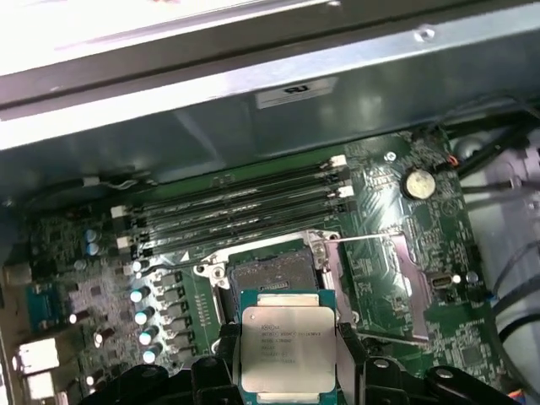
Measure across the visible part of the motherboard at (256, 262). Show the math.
Physical size ≈ 29.7 cm
Edges: (31, 268), (480, 258)
Apparent size = √((480 − 31)² + (268 − 258)²) = 449 px
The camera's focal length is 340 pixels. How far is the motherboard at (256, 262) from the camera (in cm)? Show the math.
Depth = focal length × physical size ÷ apparent size = 340 × 29.7 ÷ 449 = 22.5 cm
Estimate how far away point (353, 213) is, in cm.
23.3
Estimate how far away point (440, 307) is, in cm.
23.0
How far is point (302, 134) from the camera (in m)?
0.194
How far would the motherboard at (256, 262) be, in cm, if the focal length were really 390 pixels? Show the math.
Depth = focal length × physical size ÷ apparent size = 390 × 29.7 ÷ 449 = 25.8 cm
